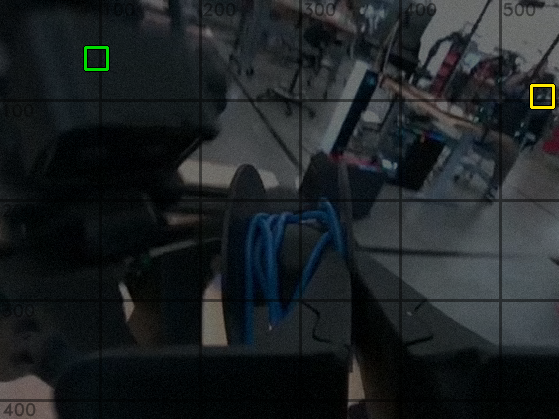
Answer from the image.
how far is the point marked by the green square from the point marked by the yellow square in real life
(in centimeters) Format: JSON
{"answer_cm": 402.4}
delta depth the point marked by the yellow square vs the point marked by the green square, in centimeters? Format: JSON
{"answer_cm": 305.4}
